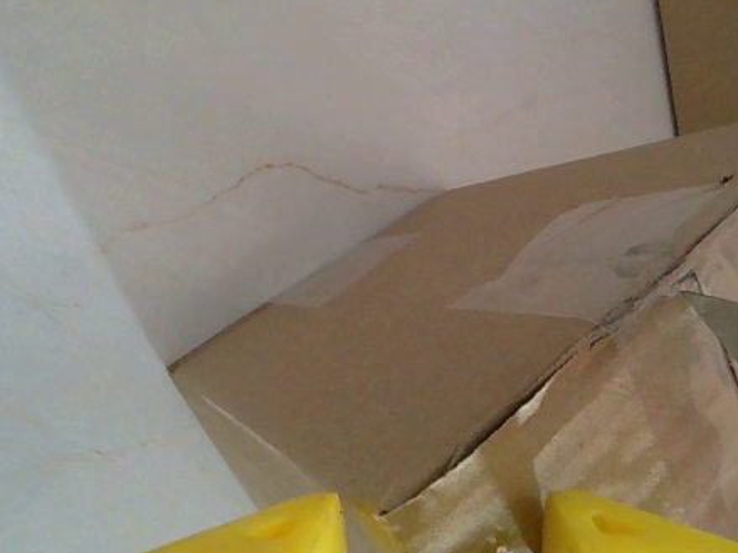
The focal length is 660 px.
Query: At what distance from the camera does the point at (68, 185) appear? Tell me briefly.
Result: Looking through the camera, the point at (68, 185) is about 21.5 centimeters away.
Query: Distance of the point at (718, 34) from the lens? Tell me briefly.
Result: The depth of the point at (718, 34) is 30.3 centimeters.
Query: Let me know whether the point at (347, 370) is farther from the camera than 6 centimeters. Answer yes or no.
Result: Yes.
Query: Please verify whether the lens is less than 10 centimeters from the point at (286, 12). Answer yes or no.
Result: No.
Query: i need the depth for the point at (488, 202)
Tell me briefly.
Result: From the lens, the point at (488, 202) is about 21.0 centimeters away.
